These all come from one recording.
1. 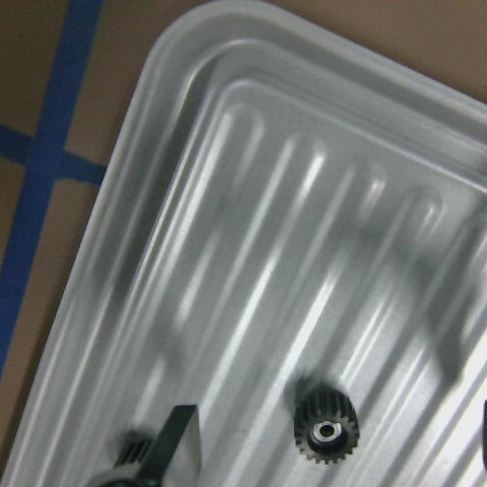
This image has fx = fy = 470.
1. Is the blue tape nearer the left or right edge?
left
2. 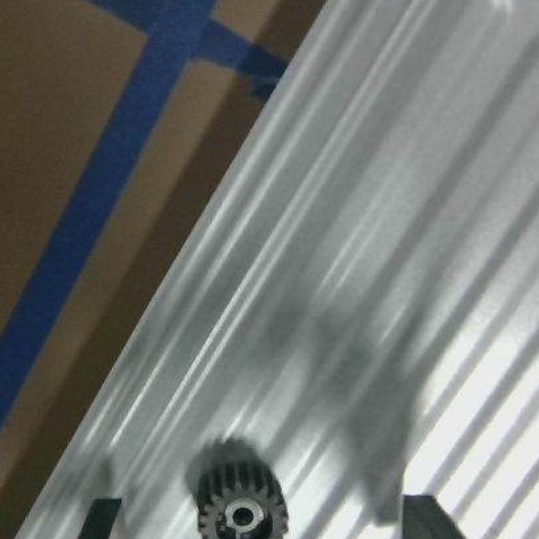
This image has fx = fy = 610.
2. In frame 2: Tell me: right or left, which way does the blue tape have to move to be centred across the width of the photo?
right
